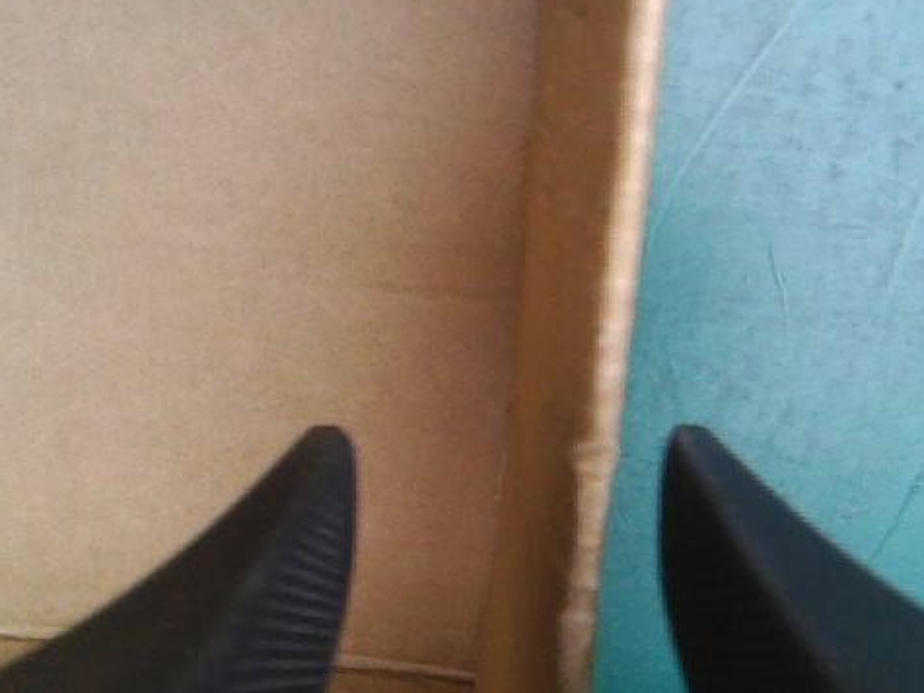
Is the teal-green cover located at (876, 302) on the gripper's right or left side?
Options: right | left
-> right
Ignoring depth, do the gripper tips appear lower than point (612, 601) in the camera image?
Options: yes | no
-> no
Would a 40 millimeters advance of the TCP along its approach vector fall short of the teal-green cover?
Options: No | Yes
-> Yes
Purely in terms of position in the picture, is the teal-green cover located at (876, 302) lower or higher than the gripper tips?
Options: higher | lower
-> higher
